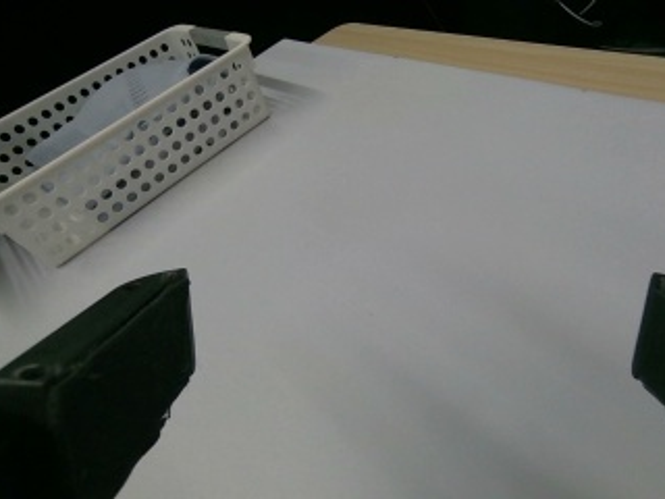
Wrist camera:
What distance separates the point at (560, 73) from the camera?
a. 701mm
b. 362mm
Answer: b
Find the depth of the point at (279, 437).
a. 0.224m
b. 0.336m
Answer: a
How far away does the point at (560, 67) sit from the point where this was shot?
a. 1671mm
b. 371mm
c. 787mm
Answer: b
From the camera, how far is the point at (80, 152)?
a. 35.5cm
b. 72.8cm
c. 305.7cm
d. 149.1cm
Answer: a
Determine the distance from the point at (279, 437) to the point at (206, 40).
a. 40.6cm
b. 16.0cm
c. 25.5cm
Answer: a
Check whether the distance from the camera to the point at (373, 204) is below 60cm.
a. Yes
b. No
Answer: a
